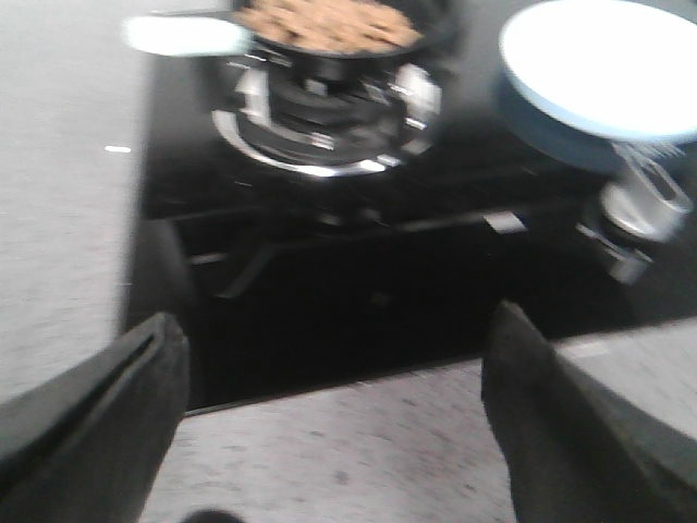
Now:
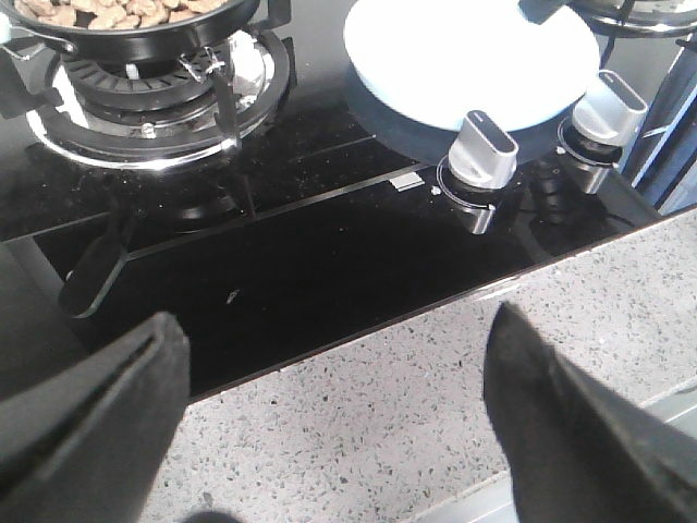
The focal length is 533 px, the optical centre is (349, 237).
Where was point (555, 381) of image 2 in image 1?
on the gripper
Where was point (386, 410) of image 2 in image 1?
hidden
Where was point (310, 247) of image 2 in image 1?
[456, 266]
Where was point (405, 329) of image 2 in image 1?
hidden
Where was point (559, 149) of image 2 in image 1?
out of view
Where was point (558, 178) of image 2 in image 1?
out of view
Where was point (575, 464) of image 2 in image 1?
on the gripper
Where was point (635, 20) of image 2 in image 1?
out of view
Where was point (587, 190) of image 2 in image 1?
out of view
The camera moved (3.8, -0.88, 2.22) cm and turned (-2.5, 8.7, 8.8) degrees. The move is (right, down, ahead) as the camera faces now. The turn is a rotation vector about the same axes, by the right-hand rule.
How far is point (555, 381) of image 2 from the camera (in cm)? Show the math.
Match in image 1: it moves with the camera, so can't triangulate
Depth ≈ 8.4 cm
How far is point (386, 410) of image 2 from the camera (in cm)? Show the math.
Match in image 1: hidden, so can't triangulate
Depth ≈ 25.5 cm
